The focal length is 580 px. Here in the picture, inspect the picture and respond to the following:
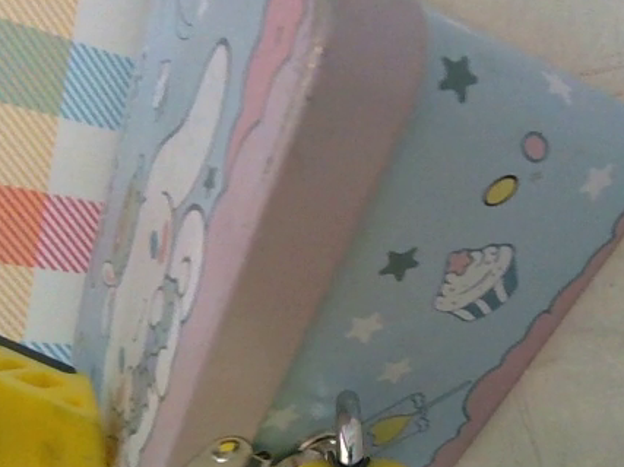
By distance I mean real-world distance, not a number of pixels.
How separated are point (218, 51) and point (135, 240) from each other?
0.197 feet

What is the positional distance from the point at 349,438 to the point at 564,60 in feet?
0.319

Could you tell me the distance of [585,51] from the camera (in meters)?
0.125

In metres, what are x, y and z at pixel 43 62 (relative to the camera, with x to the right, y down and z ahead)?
(-0.298, -0.189, 0.669)

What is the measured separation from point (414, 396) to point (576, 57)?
0.083 metres

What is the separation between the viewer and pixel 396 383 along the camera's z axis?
10.6 centimetres

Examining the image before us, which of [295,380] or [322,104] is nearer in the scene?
[322,104]

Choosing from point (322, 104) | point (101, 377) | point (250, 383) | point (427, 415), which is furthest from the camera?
point (101, 377)

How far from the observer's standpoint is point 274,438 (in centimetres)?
10.2

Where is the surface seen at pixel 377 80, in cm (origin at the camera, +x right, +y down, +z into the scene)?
(0.8, -1.8, 7.0)

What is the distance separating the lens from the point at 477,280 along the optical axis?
97 mm

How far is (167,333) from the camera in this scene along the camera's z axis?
0.104 metres

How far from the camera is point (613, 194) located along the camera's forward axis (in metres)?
0.099

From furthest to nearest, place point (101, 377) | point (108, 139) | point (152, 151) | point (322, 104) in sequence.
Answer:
1. point (108, 139)
2. point (101, 377)
3. point (152, 151)
4. point (322, 104)

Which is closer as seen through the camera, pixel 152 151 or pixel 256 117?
pixel 256 117

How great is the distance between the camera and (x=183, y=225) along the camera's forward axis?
105 millimetres

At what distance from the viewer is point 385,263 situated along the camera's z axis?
0.284 ft

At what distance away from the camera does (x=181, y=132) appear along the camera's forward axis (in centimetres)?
11.5

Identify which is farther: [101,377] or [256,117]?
[101,377]

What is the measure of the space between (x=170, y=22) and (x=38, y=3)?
61.8cm

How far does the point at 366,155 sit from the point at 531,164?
30 mm

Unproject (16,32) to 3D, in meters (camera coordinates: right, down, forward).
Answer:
(-0.319, -0.216, 0.656)
